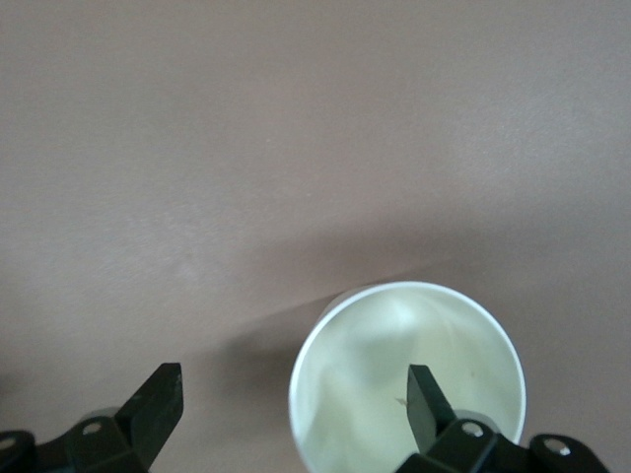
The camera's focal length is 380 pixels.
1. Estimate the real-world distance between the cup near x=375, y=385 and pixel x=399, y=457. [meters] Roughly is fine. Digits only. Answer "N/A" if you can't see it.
0.03
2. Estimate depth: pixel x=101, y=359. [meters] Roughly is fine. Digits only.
0.20
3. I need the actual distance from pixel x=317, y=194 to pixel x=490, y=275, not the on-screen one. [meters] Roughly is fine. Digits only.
0.10
